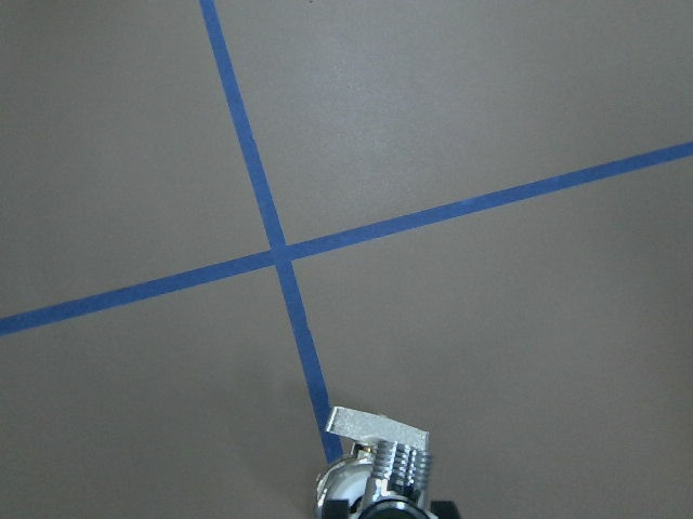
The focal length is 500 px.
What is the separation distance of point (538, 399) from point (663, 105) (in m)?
0.239

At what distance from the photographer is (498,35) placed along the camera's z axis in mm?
370

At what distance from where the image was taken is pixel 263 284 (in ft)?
0.984

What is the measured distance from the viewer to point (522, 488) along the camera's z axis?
27.5 cm

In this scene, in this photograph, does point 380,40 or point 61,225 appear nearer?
point 61,225

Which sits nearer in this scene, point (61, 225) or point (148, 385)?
point (148, 385)

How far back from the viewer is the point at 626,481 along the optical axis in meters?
0.280

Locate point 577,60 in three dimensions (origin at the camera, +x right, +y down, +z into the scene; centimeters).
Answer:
(17.1, -14.7, 36.9)

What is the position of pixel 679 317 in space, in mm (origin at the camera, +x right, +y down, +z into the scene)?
(209, 38, 313)

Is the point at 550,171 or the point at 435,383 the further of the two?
the point at 550,171

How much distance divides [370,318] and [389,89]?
0.163m

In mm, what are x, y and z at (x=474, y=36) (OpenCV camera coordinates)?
(95, -164, 368)

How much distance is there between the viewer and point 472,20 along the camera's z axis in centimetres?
37.3

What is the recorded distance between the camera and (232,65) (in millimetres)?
345

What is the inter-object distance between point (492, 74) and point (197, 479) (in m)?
0.325

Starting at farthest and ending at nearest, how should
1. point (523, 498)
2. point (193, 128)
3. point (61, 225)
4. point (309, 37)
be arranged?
point (309, 37) → point (193, 128) → point (61, 225) → point (523, 498)

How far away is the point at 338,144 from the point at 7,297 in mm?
219

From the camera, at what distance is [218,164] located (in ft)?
1.055

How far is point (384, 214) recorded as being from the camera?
320mm

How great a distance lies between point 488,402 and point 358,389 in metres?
0.076

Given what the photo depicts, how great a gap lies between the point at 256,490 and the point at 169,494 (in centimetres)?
4.5

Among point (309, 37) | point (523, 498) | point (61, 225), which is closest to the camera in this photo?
point (523, 498)

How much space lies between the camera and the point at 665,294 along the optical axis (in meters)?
0.317
